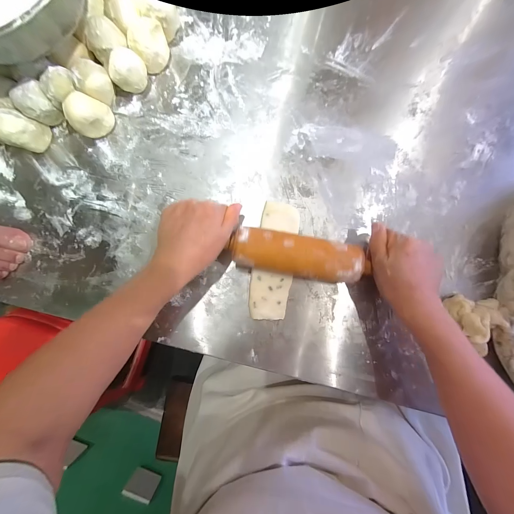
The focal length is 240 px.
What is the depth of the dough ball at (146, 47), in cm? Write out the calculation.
Opposite edges: (138, 16), (157, 74)
Physical span ≈ 9.1 cm
Span in the image = √((157 − 138)² + (74 − 16)²) = 61 px
Depth = focal length × physical span / span in the image = 240 × 9.1 / 61 = 35.8 cm
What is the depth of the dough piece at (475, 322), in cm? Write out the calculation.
Opposite edges: (444, 298), (486, 355)
Physical span ≈ 10.1 cm
Span in the image = √((486 − 444)² + (355 − 298)²) = 71 px
Depth = focal length × physical span / span in the image = 240 × 10.1 / 71 = 34.1 cm
